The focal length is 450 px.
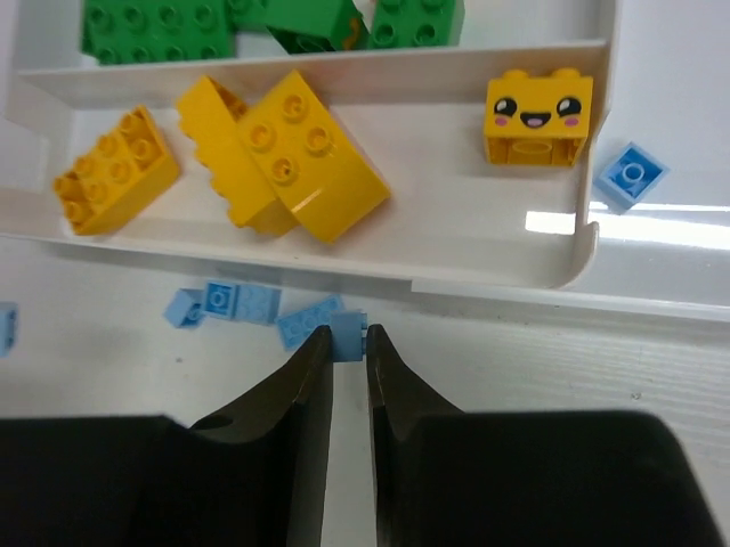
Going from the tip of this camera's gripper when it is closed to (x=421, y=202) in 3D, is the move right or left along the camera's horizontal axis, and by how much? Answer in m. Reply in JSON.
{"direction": "right", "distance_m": 0.027}

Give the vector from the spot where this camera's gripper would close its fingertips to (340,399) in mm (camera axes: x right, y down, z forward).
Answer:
(-6, 33, 43)

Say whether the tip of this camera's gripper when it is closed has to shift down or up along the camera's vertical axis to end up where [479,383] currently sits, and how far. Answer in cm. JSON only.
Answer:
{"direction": "down", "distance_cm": 2.2}

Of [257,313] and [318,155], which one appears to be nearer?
[318,155]

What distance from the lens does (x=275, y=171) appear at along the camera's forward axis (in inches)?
6.18

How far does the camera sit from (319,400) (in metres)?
0.101

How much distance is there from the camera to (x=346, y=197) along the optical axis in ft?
0.520

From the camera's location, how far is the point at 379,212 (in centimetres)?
18.8

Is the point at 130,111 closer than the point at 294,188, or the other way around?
the point at 294,188

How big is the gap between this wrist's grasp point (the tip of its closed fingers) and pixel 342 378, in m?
0.050

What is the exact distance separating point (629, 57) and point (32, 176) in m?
0.277

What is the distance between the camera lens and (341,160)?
15.3cm

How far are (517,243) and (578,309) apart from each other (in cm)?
3.3

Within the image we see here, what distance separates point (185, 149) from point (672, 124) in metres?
0.207

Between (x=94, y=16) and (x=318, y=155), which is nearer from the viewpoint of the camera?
(x=318, y=155)

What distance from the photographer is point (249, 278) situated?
0.682ft

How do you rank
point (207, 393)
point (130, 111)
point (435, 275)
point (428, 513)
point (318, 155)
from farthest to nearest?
point (130, 111) > point (207, 393) > point (435, 275) > point (318, 155) > point (428, 513)

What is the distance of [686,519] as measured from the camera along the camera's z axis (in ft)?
0.095

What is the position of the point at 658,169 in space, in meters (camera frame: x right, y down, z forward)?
(0.098, -0.036, 0.150)

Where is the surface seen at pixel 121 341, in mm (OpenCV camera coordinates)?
(-125, 33, 228)

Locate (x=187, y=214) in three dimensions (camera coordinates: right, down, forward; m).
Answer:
(-0.087, -0.030, 0.217)

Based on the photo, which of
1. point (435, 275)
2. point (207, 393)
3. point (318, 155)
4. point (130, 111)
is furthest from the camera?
point (130, 111)

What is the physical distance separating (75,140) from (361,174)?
18.5 centimetres

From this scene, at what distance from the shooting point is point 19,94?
0.217 m

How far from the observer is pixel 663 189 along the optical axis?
15.8 centimetres

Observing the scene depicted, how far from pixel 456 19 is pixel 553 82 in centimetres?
5.4

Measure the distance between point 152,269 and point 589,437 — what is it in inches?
9.04
